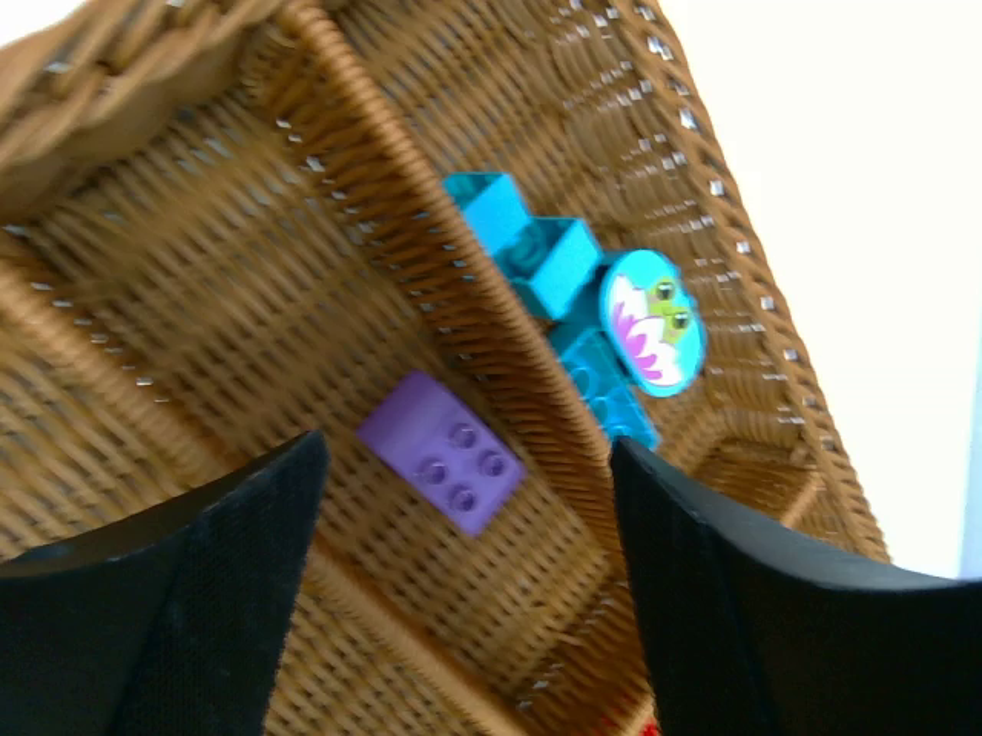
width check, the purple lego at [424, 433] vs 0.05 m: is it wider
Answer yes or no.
No
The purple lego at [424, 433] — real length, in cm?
It measures roughly 5.5 cm.
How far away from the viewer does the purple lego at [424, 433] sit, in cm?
19.8 cm.
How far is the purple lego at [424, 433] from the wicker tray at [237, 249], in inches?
Around 3.2 in.
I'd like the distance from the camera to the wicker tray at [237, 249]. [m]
Approximately 0.178 m.
